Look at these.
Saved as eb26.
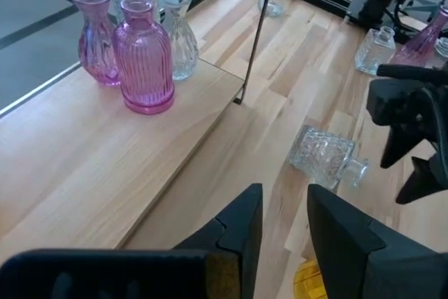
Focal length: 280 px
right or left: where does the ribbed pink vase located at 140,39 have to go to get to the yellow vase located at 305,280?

right

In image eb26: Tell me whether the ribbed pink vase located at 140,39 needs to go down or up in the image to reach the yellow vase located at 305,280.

down

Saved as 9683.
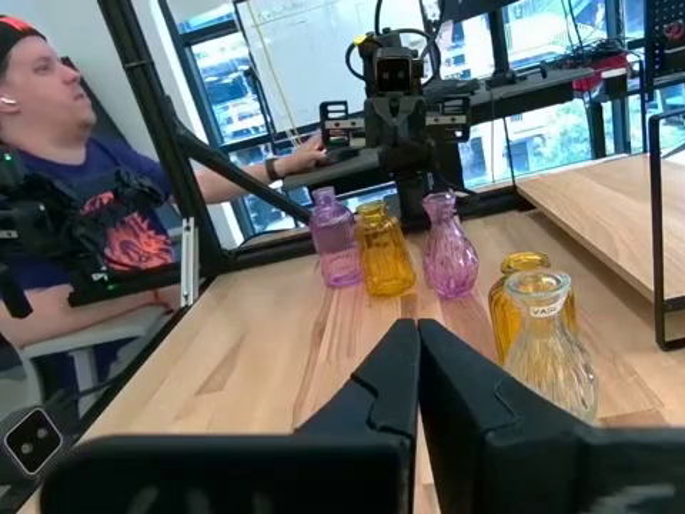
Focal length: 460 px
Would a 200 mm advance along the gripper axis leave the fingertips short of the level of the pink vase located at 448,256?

yes

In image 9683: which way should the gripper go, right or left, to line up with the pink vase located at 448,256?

right

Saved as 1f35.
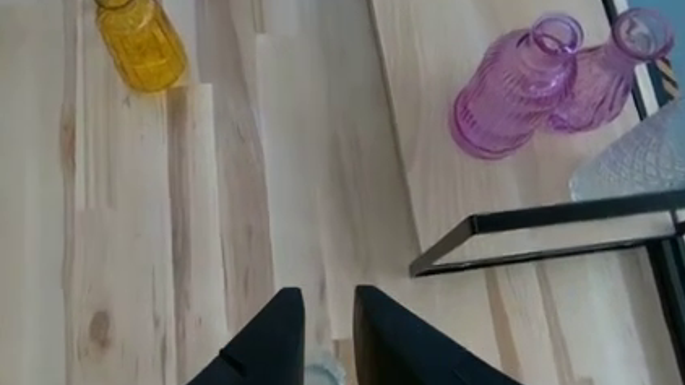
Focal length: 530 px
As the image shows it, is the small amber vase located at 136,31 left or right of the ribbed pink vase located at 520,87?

left

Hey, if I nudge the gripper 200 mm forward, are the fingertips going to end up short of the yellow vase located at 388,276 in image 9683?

yes

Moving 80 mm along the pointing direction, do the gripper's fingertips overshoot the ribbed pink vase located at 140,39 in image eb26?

no

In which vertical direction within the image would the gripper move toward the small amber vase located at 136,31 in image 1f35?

up

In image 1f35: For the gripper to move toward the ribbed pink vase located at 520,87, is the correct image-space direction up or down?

up

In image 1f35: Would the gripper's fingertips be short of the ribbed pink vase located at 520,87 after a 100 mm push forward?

yes

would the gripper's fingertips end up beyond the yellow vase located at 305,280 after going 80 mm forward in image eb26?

no

